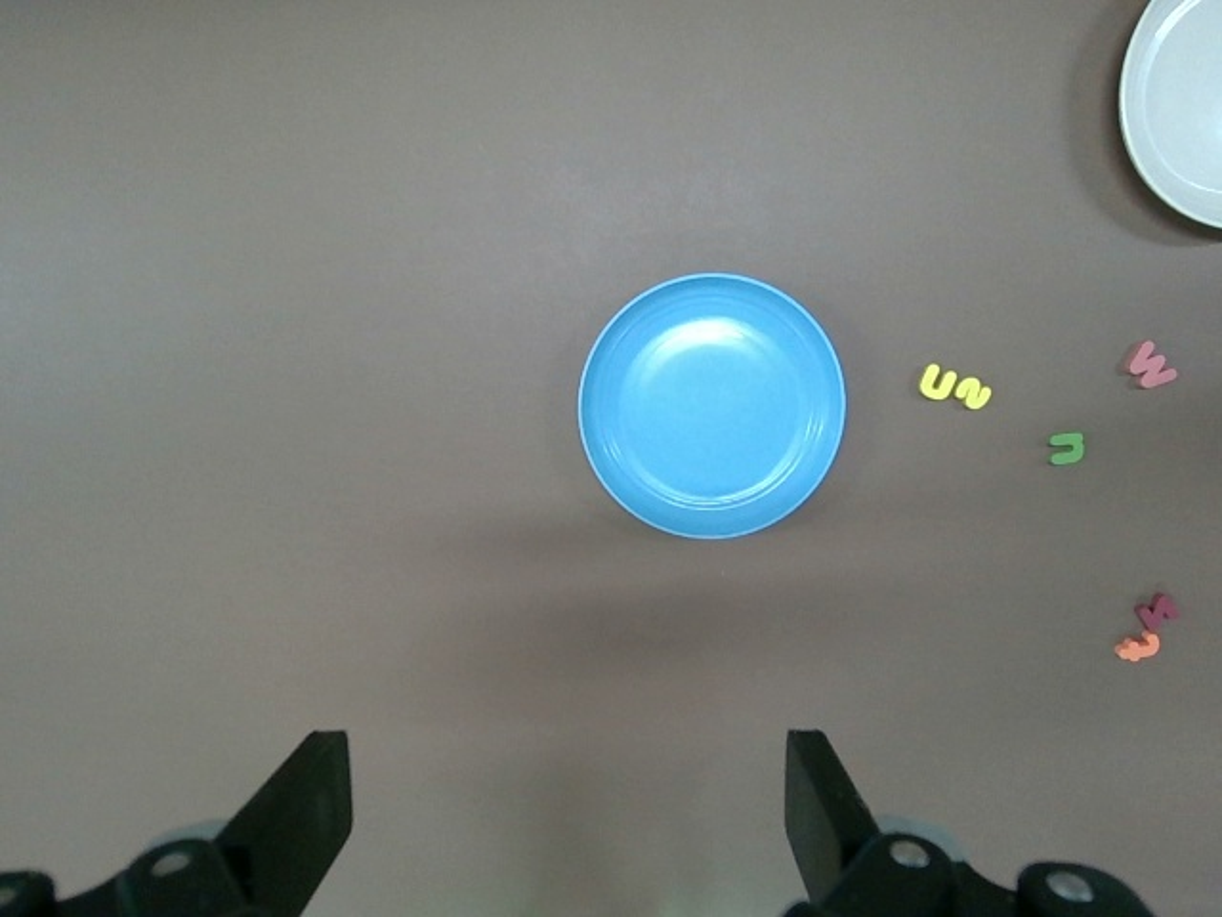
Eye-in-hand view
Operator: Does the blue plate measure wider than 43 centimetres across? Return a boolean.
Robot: false
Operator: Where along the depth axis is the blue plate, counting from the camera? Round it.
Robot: around 56 centimetres
